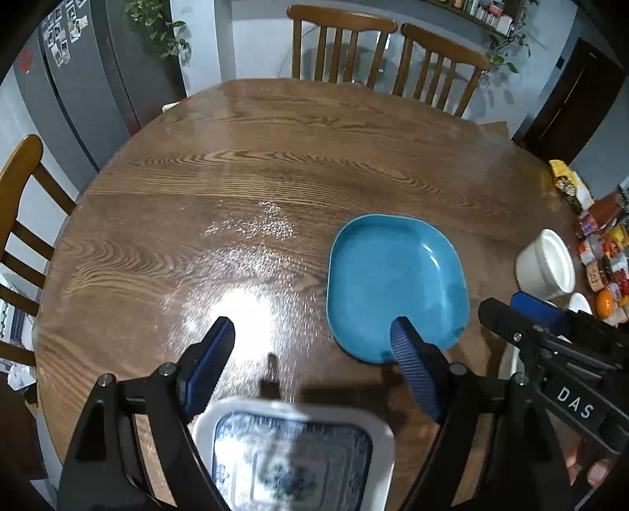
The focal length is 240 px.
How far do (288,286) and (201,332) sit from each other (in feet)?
0.285

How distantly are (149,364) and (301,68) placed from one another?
47.73 inches

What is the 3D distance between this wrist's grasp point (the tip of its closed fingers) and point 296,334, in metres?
0.067

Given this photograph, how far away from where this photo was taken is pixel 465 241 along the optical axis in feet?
0.815

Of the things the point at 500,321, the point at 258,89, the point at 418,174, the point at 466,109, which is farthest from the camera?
the point at 466,109

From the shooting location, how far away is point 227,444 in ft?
0.451

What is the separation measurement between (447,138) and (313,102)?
24.5 cm

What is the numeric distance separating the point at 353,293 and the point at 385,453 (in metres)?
0.139

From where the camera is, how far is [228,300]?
195 millimetres

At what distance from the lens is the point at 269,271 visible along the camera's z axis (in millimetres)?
211

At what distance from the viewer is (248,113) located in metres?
0.319

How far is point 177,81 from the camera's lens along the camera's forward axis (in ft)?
2.791

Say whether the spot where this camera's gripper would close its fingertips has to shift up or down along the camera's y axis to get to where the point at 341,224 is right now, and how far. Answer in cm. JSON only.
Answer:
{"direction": "up", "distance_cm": 6.8}

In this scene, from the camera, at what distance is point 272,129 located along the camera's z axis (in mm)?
303

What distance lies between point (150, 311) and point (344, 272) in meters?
0.185

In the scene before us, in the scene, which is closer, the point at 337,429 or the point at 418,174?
the point at 337,429

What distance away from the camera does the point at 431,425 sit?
0.159 metres

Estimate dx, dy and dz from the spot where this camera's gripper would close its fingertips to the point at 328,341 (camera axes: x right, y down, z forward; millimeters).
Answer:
(10, 34, 59)

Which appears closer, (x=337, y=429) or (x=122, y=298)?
(x=337, y=429)

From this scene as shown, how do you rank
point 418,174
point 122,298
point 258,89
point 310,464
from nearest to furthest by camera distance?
point 310,464, point 122,298, point 418,174, point 258,89

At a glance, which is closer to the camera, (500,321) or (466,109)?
(500,321)

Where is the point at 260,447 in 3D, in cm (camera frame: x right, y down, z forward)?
(-4.1, 14.2, 13.5)

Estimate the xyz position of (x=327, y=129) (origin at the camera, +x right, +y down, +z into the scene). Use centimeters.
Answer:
(1.7, -18.4, 31.2)

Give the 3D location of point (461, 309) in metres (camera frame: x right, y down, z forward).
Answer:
(0.128, 0.046, 0.182)

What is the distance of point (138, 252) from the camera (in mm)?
206

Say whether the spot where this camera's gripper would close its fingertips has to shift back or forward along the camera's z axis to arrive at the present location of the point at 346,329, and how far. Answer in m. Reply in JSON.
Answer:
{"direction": "forward", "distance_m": 0.057}

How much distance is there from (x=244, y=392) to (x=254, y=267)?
108mm
